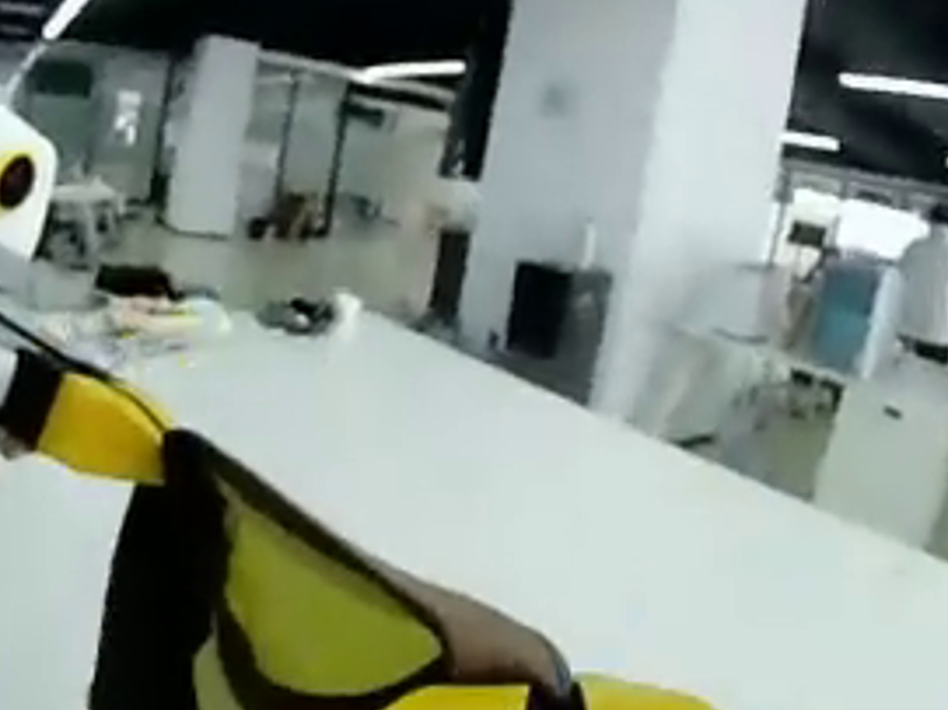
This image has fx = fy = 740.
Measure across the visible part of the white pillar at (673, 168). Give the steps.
Physical size ≈ 137.8 cm
Opposite edges: (493, 138), (772, 185)
Apparent size = √((772 − 493)² + (185 − 138)²) = 283 px
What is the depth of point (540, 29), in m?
3.290
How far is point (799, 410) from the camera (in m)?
4.641
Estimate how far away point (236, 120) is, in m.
6.297
